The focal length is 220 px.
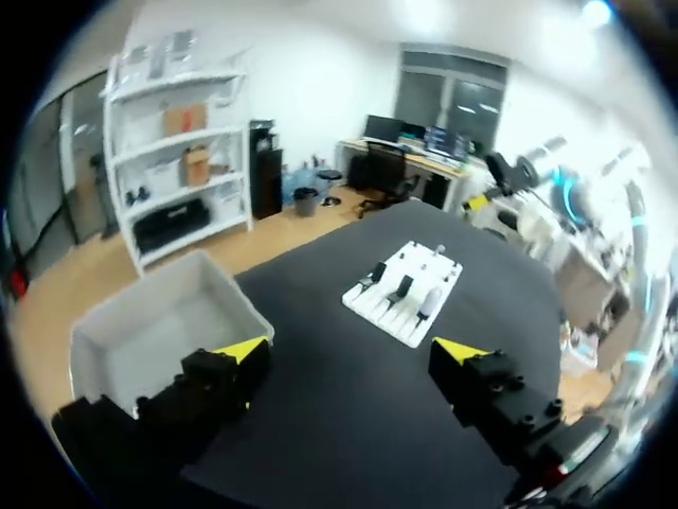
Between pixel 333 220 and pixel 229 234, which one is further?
pixel 333 220

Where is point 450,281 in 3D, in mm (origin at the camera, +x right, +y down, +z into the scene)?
(230, 50, 467)

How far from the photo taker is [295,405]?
0.755 ft

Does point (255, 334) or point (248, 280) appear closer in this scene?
point (255, 334)

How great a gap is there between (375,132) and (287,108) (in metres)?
1.284

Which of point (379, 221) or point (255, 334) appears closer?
point (255, 334)

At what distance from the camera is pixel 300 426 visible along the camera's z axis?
207 millimetres

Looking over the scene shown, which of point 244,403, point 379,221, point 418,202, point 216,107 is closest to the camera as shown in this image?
point 244,403

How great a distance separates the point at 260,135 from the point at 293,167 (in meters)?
0.691

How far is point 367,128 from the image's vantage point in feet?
9.016

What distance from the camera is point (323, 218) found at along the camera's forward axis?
230.7cm

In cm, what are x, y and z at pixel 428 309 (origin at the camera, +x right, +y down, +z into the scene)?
(13.0, 8.1, 34.2)

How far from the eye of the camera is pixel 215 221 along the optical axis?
171.4cm

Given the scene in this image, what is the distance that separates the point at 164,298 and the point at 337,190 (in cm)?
301.2

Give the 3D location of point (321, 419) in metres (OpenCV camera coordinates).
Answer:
(-0.033, 0.195, 0.219)

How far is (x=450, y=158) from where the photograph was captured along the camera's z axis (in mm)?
2225

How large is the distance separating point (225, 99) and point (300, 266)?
64.80 inches

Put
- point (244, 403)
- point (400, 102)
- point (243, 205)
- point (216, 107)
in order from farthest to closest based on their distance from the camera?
point (400, 102)
point (243, 205)
point (216, 107)
point (244, 403)

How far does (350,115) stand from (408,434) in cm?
323.5

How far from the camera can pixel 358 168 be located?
3099 millimetres

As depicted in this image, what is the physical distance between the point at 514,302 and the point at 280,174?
2.192 metres

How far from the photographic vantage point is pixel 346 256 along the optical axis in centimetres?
51.1

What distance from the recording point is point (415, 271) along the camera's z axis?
0.482 metres
